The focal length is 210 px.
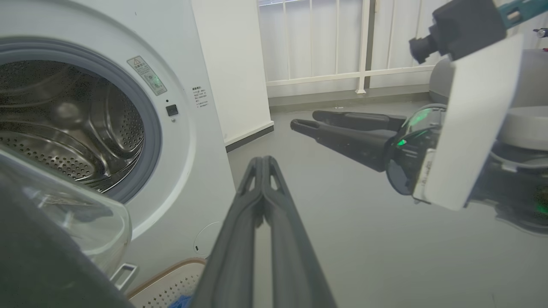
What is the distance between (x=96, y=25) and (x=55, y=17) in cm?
5.4

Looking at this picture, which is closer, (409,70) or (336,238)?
(336,238)

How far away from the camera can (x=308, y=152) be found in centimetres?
117.3

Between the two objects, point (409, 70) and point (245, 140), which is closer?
point (245, 140)

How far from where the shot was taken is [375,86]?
1.747m

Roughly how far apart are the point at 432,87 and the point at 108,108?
70.84 inches

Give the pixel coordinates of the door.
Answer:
[34,256]

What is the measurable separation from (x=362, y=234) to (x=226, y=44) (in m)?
1.056

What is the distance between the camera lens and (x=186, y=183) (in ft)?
1.696

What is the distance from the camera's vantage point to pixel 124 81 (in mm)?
394

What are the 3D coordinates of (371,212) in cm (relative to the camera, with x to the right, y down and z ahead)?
(36.1, 23.3, 75.0)

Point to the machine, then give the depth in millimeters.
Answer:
(201, 141), 513 millimeters

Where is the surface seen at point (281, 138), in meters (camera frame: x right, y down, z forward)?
(0.068, -0.061, 1.373)

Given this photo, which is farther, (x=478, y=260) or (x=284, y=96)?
(x=284, y=96)

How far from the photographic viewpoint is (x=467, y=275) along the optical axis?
51.8 cm

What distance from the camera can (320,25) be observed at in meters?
1.583

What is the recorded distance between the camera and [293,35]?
5.451ft

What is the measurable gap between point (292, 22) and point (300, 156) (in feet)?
3.647

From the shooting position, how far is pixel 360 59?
64.95 inches
